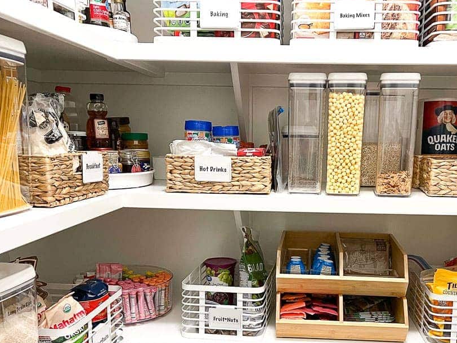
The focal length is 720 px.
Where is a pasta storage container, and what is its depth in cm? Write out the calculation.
Location: (4, 121)
Endpoints: (0, 34), (8, 213)
Size in the image = √((8 − 0)² + (213 − 34)²) = 179 px
Physical size ≈ 33.1 cm
Depth = focal length × physical size ÷ size in the image = 720 × 33.1 ÷ 179 = 133.1 cm
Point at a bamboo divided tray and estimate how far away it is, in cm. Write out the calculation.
Location: (341, 280)
Endpoints: (278, 258), (407, 276)
Size in the image = √((407 − 278)² + (276 − 258)²) = 130 px
Physical size ≈ 31.8 cm
Depth = focal length × physical size ÷ size in the image = 720 × 31.8 ÷ 130 = 176.1 cm
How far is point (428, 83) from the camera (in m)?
1.97
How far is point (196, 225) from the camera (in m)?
2.08
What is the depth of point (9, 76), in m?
1.35
